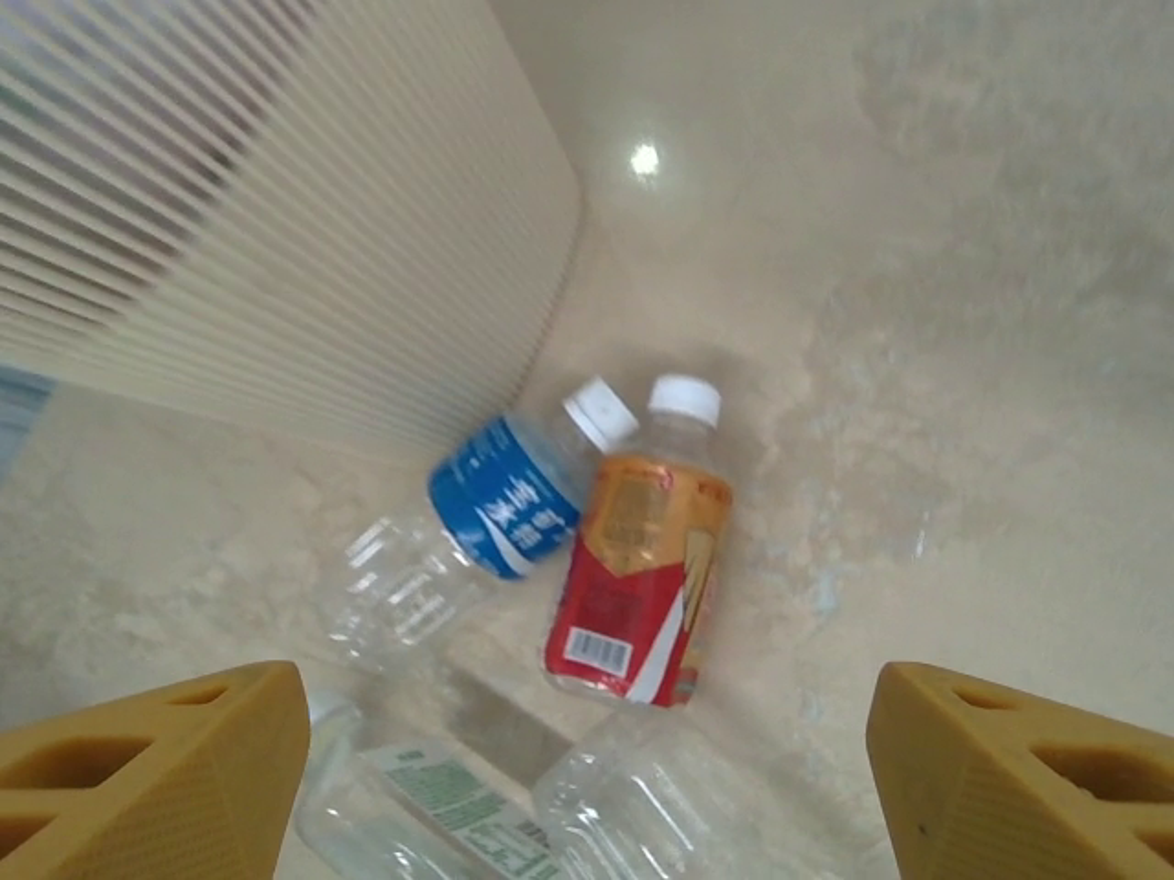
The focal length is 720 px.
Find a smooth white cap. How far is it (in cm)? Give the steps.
Pixel: (683, 395)
Endpoints: (653, 390), (719, 405)
Size in pixels = √((719 - 653)² + (405 - 390)²) = 68 px
True size ≈ 2.8 cm
Distance from the camera = focal length × true size / size in pixels = 720 × 2.8 / 68 = 29.6 cm
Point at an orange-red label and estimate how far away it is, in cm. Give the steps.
Pixel: (633, 604)
Endpoints: (614, 691), (671, 465)
Size in pixels = √((671 - 614)² + (691 - 465)²) = 233 px
True size ≈ 8.6 cm
Distance from the camera = focal length × true size / size in pixels = 720 × 8.6 / 233 = 26.6 cm
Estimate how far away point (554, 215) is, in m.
0.359
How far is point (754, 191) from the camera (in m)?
0.358
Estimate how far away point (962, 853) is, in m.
0.072
